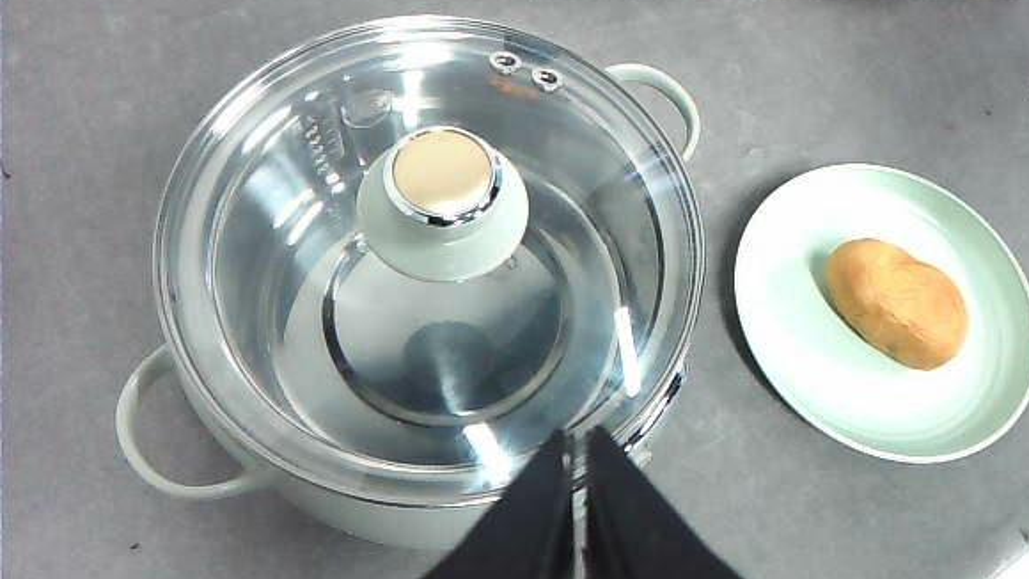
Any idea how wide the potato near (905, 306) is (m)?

Around 0.058m across.

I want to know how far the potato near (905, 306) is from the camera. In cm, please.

50.0cm, roughly.

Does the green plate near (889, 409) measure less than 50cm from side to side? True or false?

true

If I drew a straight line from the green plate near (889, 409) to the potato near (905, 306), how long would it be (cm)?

Around 7.0cm, point to point.

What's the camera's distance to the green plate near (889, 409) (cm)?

It's 51.8cm away.

